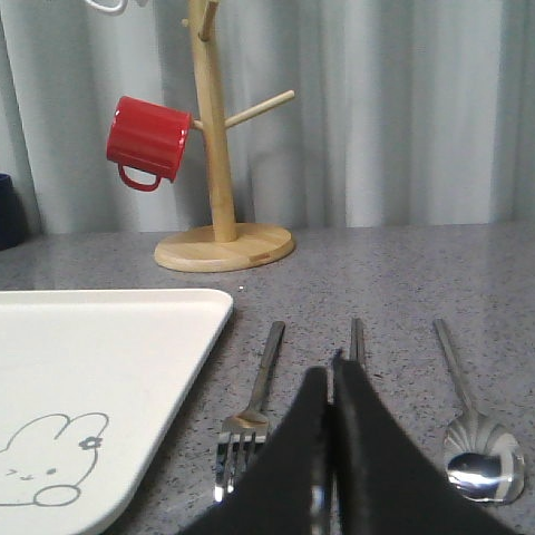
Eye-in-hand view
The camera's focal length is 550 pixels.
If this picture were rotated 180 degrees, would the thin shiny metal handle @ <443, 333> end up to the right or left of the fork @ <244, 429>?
Left

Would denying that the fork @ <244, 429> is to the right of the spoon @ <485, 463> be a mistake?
No

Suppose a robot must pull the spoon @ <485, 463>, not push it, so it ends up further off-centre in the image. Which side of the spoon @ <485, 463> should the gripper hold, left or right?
Right

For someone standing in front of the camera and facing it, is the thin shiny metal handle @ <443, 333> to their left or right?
Left

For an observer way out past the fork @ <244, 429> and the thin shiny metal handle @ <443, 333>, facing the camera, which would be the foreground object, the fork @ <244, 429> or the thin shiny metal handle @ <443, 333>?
The thin shiny metal handle

